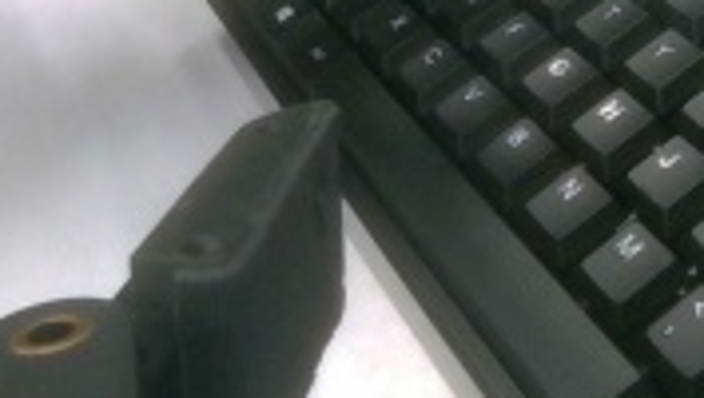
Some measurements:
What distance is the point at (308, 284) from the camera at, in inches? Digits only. 3.6
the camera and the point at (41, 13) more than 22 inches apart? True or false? false
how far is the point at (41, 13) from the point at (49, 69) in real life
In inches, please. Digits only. 1.4
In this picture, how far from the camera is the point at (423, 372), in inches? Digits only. 7.4
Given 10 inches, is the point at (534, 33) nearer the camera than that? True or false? true
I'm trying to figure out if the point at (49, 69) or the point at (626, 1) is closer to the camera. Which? point at (626, 1)
